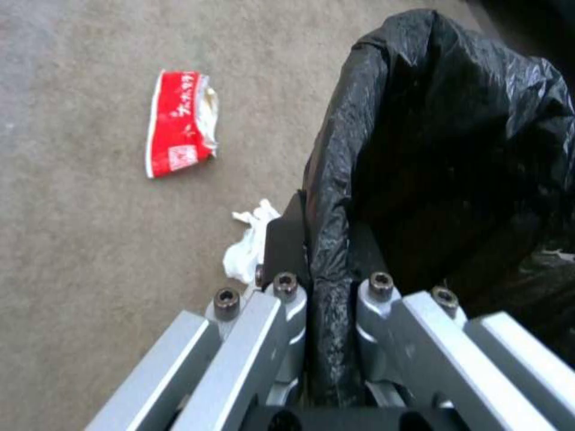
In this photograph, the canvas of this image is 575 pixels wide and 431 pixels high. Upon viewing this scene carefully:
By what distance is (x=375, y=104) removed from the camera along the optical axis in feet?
0.385

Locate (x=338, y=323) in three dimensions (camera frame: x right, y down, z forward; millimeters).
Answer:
(16, 25, 88)

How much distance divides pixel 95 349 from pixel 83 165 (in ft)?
0.614

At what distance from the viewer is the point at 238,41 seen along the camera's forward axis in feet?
1.974

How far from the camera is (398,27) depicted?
0.434ft

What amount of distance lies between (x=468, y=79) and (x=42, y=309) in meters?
0.411

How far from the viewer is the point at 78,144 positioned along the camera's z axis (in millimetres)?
396

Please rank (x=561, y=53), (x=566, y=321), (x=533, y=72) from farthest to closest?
(x=561, y=53) > (x=566, y=321) > (x=533, y=72)

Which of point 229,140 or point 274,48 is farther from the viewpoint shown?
point 274,48

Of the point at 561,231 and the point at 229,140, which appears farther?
the point at 229,140

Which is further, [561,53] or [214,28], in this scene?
[561,53]

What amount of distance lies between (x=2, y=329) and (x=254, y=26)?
0.573m

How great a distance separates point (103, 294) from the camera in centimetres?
33.7

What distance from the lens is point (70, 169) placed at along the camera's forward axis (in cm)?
37.9

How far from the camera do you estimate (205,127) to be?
1.424 feet

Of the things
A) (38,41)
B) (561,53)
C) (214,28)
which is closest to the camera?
(38,41)

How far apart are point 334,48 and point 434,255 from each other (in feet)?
2.001

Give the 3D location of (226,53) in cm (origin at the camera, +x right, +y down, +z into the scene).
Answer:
(-11.9, -23.9, 57.2)

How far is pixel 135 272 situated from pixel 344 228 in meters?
0.335

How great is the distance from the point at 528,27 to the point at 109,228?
1468 mm

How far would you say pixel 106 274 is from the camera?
34.6 cm

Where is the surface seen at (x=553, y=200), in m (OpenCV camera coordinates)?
(0.162, -0.007, 0.175)

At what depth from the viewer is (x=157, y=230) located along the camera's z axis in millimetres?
388
